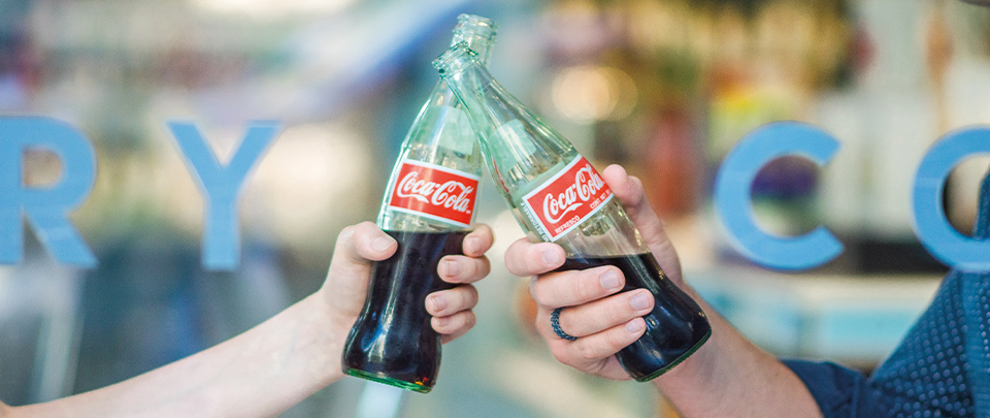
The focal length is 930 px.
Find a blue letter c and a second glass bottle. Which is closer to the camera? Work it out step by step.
Blue letter c: at (743, 206), depth ≈ 94.4 cm
Second glass bottle: at (572, 210), depth ≈ 55.7 cm
Comparison: 55.7 < 94.4
Closer: second glass bottle
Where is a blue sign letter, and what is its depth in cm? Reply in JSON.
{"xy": [222, 187], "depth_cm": 89.4}
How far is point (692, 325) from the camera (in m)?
0.594
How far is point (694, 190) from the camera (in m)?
1.254
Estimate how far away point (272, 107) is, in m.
1.093
